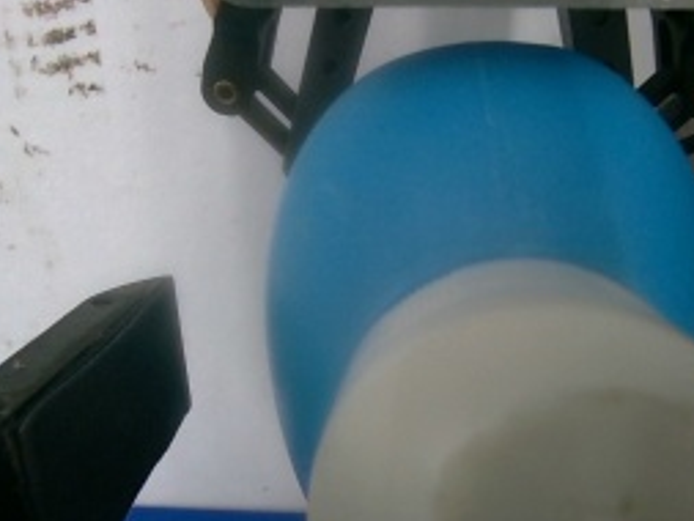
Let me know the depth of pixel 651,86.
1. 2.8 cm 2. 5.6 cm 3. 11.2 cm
3
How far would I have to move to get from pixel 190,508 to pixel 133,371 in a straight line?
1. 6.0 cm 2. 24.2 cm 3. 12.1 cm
2
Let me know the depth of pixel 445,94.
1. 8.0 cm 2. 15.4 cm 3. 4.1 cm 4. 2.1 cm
1
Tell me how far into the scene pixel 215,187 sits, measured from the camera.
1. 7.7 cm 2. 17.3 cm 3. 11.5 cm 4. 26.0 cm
4
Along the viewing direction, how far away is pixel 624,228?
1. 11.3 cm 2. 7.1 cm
2
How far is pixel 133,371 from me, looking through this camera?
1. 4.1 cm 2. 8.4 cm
2
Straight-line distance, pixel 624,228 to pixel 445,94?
2.9 cm
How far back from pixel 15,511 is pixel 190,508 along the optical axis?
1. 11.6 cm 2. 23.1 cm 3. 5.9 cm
2
